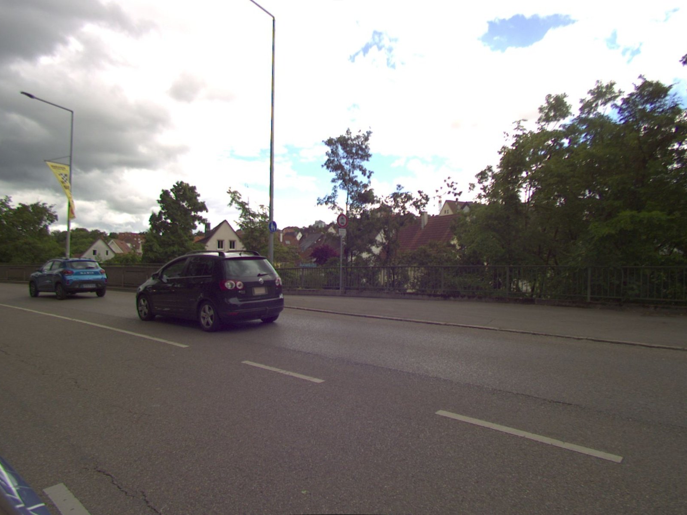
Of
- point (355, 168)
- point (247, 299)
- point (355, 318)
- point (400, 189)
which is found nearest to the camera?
point (247, 299)

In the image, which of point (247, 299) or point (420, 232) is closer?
point (247, 299)

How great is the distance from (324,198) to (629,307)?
14.4 meters

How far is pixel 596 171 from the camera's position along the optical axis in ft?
46.5

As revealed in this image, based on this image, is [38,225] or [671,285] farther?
[38,225]

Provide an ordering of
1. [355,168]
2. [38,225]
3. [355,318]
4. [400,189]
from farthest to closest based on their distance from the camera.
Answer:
1. [38,225]
2. [355,168]
3. [400,189]
4. [355,318]

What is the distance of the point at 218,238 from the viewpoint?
196 ft

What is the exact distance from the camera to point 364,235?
70.3 ft

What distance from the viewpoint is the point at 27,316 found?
11301mm

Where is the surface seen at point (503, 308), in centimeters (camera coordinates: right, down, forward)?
(455, 141, 1222)

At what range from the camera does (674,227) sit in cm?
1200

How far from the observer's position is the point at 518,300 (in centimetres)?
1364

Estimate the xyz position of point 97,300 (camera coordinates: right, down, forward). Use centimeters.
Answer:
(-889, 151, 1542)

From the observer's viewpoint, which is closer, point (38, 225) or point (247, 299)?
point (247, 299)

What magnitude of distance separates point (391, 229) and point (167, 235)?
18270 mm

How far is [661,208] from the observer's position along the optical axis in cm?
1197

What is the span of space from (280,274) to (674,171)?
10.6 meters

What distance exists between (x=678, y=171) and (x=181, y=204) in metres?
28.6

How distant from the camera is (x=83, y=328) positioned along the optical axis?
29.8 feet

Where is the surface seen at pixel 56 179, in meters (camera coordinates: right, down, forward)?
(-16.86, -4.47, 25.06)

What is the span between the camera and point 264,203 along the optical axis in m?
27.8

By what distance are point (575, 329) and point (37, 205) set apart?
46564 mm

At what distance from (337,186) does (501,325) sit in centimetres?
1495
